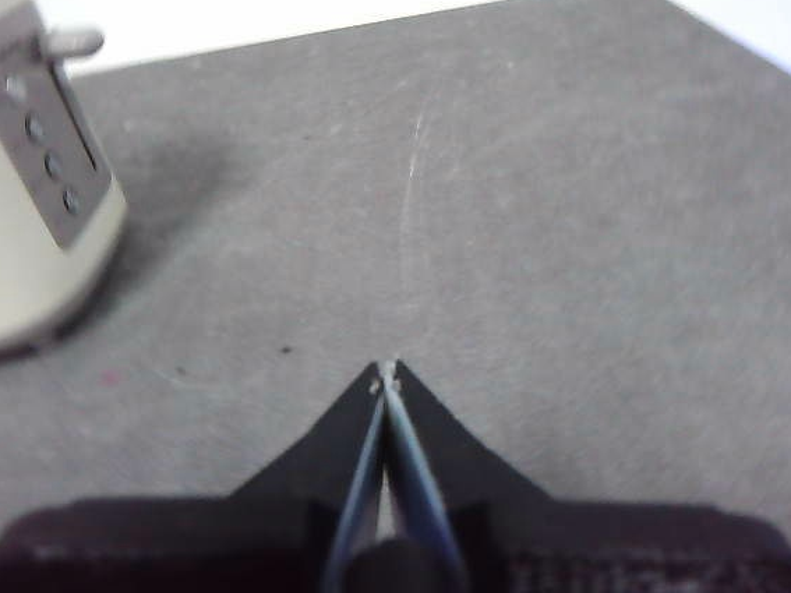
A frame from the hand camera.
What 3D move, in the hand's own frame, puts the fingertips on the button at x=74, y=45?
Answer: 16.2 centimetres left, 5.5 centimetres up, 24.1 centimetres forward.
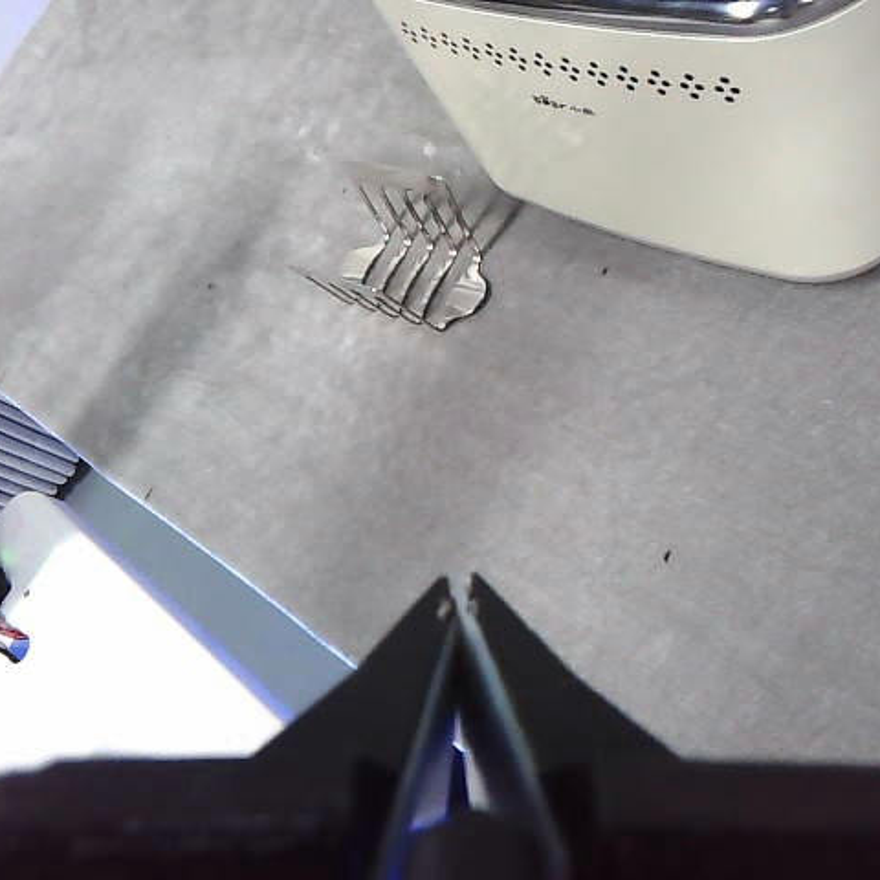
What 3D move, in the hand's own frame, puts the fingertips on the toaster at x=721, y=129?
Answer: 9.8 centimetres right, 6.7 centimetres up, 22.9 centimetres forward.
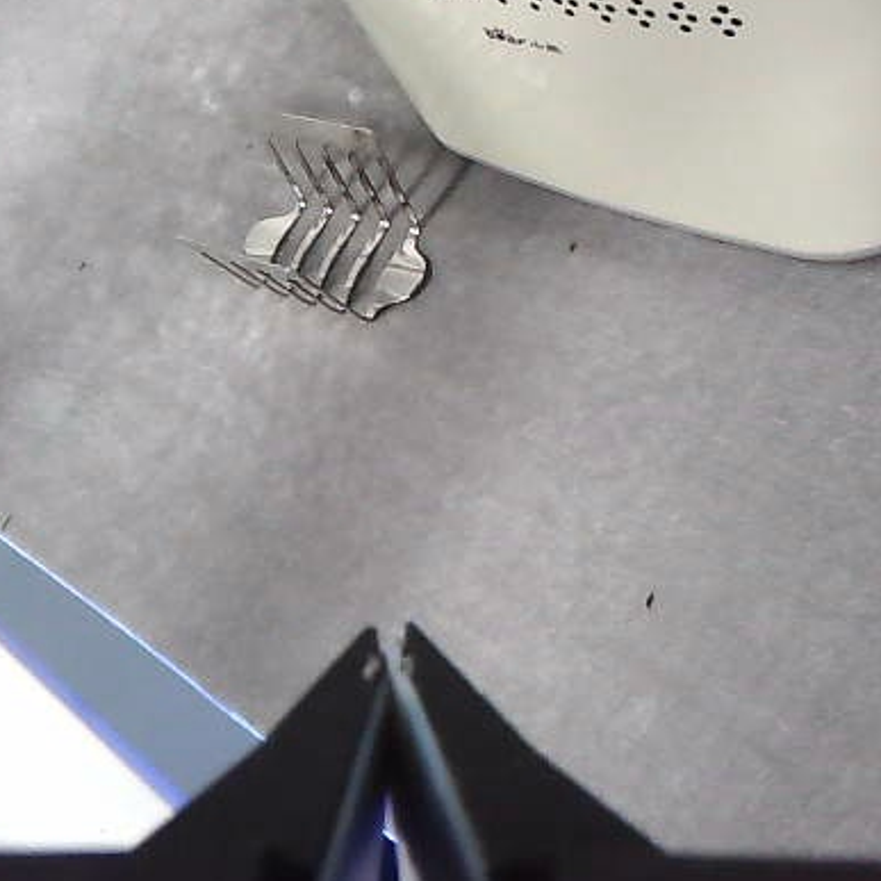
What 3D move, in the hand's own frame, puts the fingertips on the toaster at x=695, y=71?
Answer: 9.3 centimetres right, 6.7 centimetres up, 23.6 centimetres forward.
